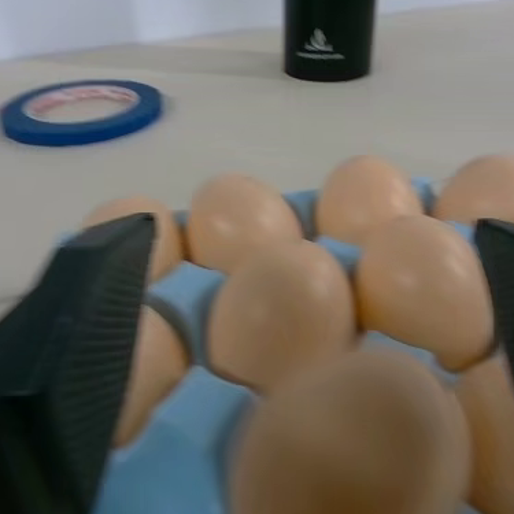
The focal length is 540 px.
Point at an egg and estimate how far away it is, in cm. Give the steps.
Pixel: (366, 192)
Edges: (315, 220), (405, 175)
Apparent size = sqrt((405 - 315)**2 + (220 - 175)**2) = 101 px
Actual size ~ 3.6 cm
Depth = focal length * actual size / apparent size = 540 * 3.6 / 101 = 19.2 cm
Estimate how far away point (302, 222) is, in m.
0.192
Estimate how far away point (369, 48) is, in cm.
45.3
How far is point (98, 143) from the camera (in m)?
0.355
